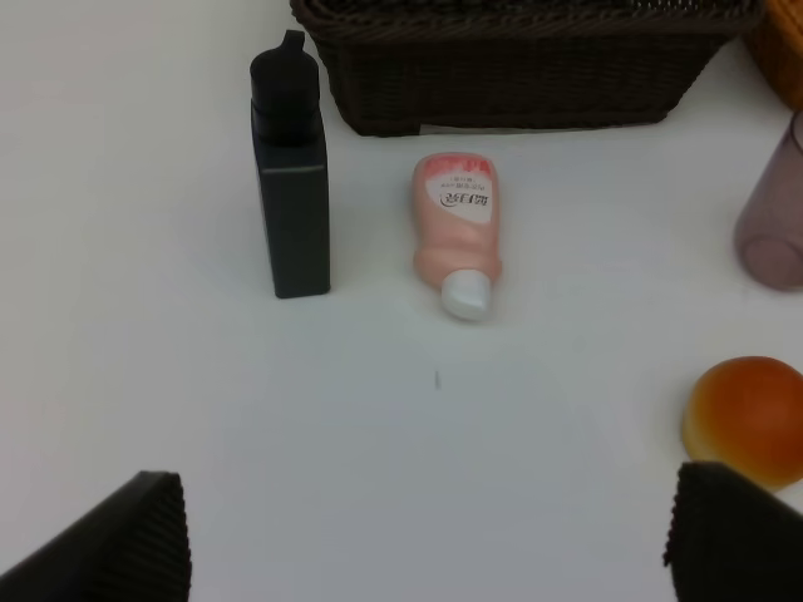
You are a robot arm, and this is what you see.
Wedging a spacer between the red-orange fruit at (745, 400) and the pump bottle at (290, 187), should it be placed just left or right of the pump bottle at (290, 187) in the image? Right
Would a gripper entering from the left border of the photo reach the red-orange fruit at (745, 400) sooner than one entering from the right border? No
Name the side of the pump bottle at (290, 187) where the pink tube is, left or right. Right
